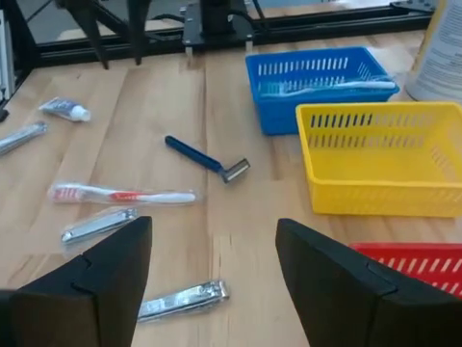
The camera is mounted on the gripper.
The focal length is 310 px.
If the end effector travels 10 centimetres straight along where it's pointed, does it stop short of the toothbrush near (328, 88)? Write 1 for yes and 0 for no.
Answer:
1
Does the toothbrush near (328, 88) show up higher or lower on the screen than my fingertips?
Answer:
The toothbrush near (328, 88) is higher in the shot.
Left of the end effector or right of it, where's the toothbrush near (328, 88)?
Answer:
From what I can see, right.
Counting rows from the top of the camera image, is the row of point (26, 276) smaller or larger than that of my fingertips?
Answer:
The row number is larger for point (26, 276).
